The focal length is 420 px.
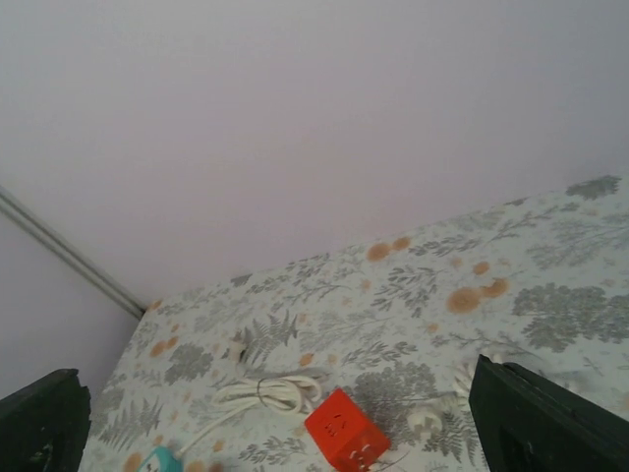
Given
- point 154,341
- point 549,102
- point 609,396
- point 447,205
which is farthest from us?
point 154,341

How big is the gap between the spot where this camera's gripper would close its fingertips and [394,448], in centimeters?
43.0

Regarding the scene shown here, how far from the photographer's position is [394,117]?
56.1 cm

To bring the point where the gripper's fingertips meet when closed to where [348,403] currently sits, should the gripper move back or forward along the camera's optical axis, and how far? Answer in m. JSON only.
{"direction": "forward", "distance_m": 0.369}

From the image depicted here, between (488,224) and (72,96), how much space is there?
25.46 inches

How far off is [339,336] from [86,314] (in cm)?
62.4

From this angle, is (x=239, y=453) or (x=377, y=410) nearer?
(x=377, y=410)

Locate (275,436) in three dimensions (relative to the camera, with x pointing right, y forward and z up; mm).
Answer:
(-52, 553, -266)

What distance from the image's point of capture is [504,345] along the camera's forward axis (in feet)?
1.591

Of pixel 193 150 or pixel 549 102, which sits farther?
pixel 193 150

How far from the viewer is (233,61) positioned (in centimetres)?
53.8

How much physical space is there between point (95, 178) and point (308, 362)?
0.496m

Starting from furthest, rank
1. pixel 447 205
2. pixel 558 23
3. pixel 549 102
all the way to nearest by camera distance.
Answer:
pixel 447 205 → pixel 549 102 → pixel 558 23

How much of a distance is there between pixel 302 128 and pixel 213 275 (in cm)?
42.2

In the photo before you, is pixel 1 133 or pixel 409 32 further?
pixel 1 133

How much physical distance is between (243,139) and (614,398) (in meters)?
0.526

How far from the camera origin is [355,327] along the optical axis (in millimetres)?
615

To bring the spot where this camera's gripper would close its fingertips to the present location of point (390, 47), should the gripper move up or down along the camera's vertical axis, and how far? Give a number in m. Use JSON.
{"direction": "up", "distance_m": 0.253}

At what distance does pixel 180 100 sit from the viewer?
591 mm

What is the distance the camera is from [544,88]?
508 mm

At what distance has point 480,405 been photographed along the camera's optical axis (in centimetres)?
10.3

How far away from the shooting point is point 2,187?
79.4cm

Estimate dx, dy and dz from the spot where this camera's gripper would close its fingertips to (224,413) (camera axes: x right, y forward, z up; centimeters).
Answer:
(-13.1, 53.2, -23.4)

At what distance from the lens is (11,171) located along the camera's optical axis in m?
0.758

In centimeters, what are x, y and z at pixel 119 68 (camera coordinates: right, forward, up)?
(-27.3, 56.8, 23.4)

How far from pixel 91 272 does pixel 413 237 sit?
0.719 meters

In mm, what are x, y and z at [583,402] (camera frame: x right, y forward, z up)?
(46, 75, -28)
